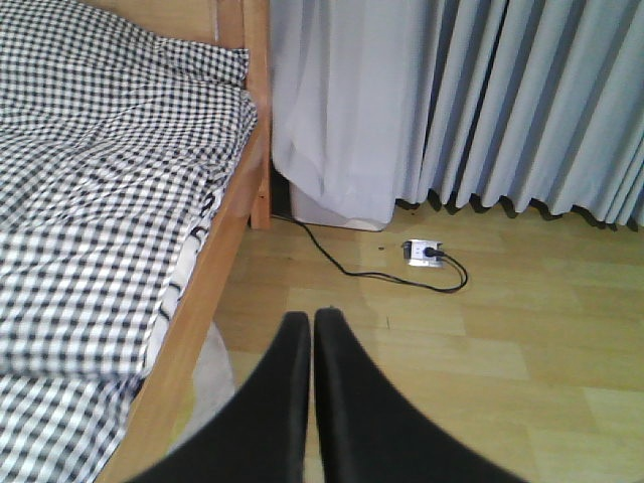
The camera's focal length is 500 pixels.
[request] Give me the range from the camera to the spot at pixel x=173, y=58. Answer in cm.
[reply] 131.1 cm.
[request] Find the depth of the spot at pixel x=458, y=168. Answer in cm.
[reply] 174.9 cm.
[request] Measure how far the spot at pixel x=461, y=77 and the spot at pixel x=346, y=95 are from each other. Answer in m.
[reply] 0.402 m.
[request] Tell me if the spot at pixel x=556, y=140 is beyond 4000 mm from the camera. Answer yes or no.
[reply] No.
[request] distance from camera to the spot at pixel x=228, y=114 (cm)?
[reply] 118.0 cm.
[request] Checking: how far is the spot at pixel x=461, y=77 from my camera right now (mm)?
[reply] 1588 mm.
